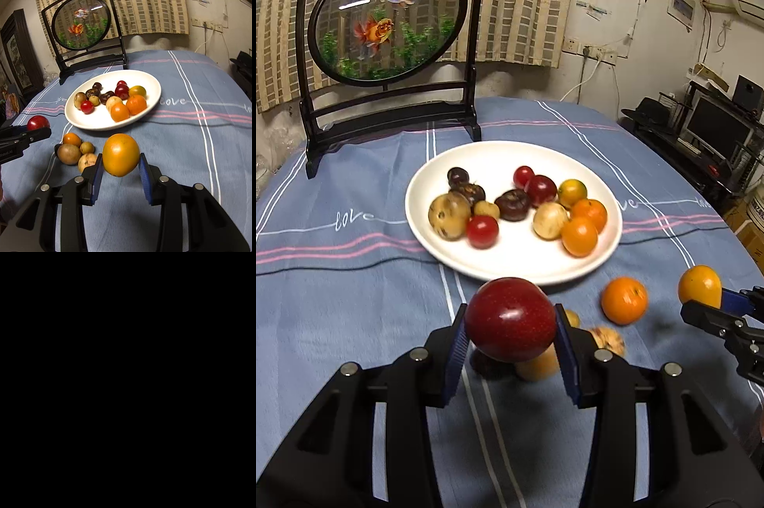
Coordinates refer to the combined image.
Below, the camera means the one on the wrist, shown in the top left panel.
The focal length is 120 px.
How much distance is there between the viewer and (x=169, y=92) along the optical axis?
0.950 ft

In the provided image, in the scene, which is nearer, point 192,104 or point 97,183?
point 97,183

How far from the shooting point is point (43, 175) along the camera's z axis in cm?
19.3

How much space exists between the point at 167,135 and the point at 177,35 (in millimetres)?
1070

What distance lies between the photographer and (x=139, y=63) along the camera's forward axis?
1.519 ft

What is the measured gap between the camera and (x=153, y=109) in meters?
0.26

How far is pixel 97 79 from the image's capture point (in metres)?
0.37

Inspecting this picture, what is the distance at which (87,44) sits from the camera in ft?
1.43

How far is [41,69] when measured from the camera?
1252mm

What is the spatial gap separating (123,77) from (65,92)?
9.21 inches

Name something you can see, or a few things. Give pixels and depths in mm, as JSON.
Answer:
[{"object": "blue striped cloth tabletop", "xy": [181, 155], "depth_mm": 178}, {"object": "smooth orange-yellow persimmon-like fruit", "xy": [121, 155], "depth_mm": 97}]

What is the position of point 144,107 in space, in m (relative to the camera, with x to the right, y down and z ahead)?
(0.038, -0.038, 0.238)

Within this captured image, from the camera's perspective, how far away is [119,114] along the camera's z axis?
22.5 centimetres

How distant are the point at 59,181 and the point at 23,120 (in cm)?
37.5

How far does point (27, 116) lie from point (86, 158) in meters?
0.41

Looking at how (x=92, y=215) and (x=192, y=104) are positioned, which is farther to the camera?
(x=192, y=104)

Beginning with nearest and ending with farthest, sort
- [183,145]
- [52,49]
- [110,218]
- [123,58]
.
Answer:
[110,218] → [183,145] → [123,58] → [52,49]

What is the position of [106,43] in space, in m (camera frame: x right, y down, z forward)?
(-0.189, -0.811, 0.960)
